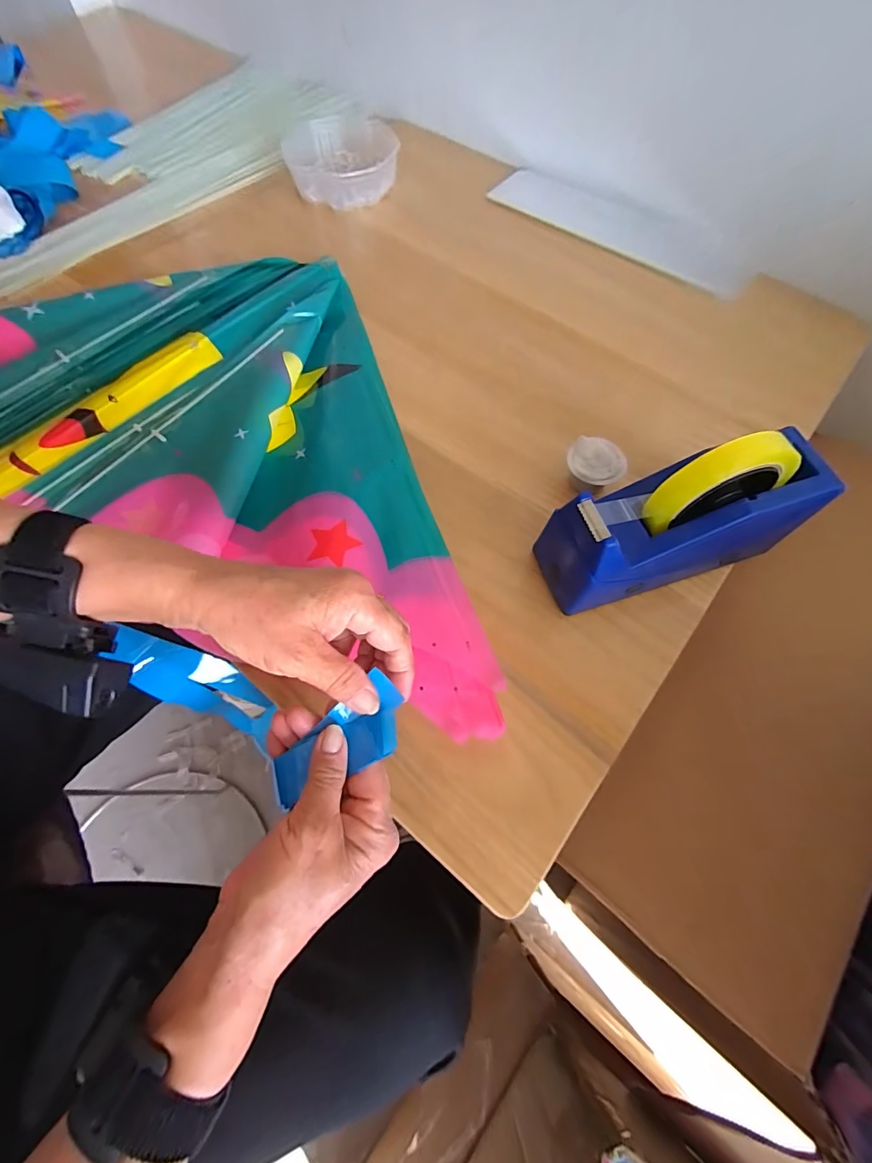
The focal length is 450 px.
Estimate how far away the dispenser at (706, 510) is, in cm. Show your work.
Edges: (539, 572), (832, 469)
True size: about 23.6 cm
Size in pixels = sqrt((832 - 539)^2 + (572 - 469)^2) = 311 px
Distance from the camera = focal length * true size / size in pixels = 450 * 23.6 / 311 = 34.1 cm
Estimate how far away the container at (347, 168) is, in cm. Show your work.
Edges: (281, 149), (399, 149)
True size: about 16.8 cm
Size in pixels = 399 - 281 = 118 px
Distance from the camera = focal length * true size / size in pixels = 450 * 16.8 / 118 = 64.1 cm
